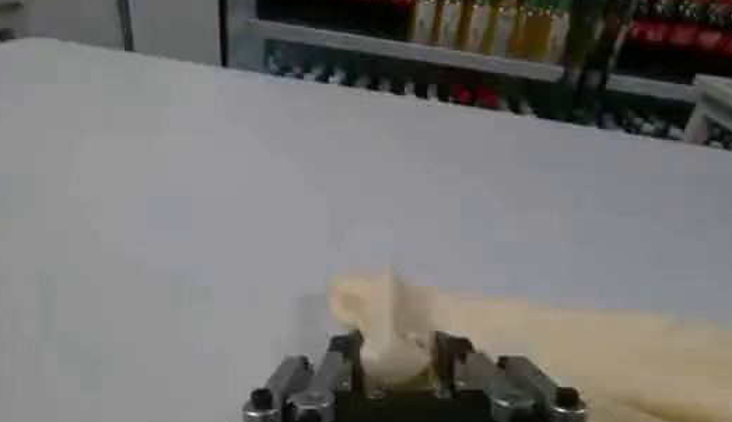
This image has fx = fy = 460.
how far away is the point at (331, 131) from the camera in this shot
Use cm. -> ~47.3cm.
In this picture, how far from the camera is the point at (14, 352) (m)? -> ~0.200m.
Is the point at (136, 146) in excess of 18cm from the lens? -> Yes.
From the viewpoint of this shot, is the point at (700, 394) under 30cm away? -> Yes.
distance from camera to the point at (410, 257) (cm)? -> ~30.4cm.
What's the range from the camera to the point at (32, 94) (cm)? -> ~45.3cm.
